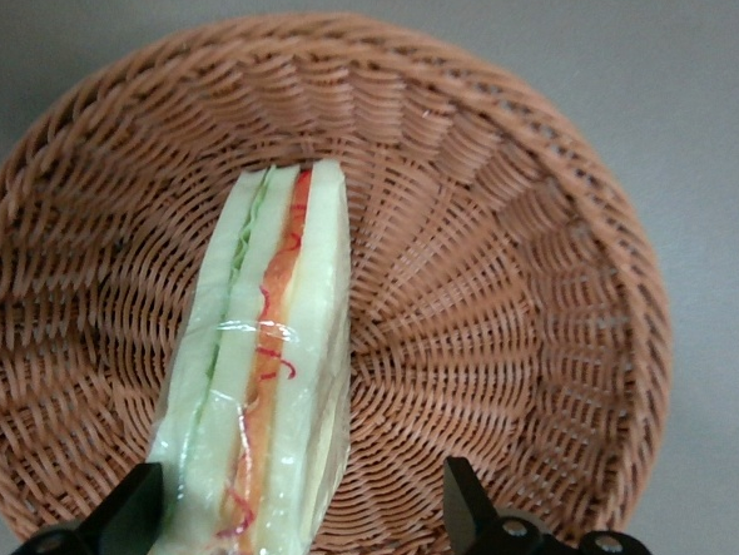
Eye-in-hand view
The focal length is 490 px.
Report the depth value at the round reddish-brown wicker basket located at <497, 218>.
1) 221 mm 2) 117 mm
=> 1
How far is point <634, 196> from where the picture was taken?
1) 409 mm 2) 232 mm
=> 2
i need the depth for the plastic-wrapped triangular white-bread sandwich located at <262, 382>
1) 313 mm 2) 144 mm
=> 2
Estimate the distance between the camera and point <679, 216>.
1) 234 mm 2) 80 mm 3) 137 mm
=> 1
What depth does the camera see point <252, 25> at?
1) 78 mm 2) 166 mm
=> 2
I want to know how far point <437, 31> is from the camera.
1) 114 mm 2) 218 mm
=> 2
How far from the plastic-wrapped triangular white-bread sandwich located at <262, 382> is the round reddish-brown wicker basket located at <497, 218>?
1) 132 mm 2) 282 mm
=> 1
From the camera's point of view, is point <110, 14> more than 500 mm away?
1) No 2) Yes
=> 1
